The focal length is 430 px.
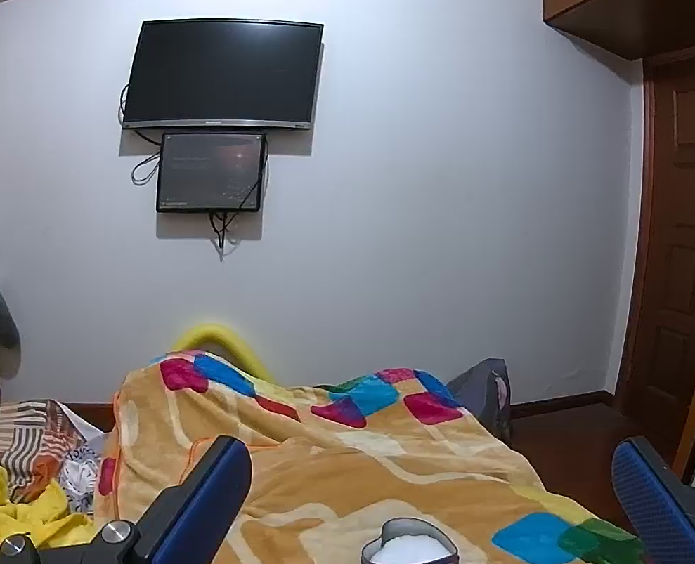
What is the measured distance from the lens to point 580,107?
6.004ft

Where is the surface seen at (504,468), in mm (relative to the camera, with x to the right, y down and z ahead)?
(284, 350, 715)

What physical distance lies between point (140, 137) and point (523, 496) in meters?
1.663

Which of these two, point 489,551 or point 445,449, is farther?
point 445,449

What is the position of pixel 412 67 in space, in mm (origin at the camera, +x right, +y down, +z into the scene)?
(233, -903, 1645)

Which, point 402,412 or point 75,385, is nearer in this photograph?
point 402,412

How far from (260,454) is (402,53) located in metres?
1.609

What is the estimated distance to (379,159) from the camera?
1.677 meters

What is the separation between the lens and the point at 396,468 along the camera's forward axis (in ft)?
1.883

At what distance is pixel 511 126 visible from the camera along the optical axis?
1.771 meters

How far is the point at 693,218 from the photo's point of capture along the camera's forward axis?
1.543 meters

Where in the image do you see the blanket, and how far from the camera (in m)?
(318, 477), 0.539 m

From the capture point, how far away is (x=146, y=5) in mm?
1377

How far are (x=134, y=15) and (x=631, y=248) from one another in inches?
104.60

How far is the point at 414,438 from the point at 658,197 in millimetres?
1877

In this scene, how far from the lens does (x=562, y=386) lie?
2050 mm

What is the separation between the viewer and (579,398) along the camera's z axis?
2.082 metres

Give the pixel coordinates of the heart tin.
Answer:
(410, 561)

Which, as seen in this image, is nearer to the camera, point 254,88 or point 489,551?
point 489,551
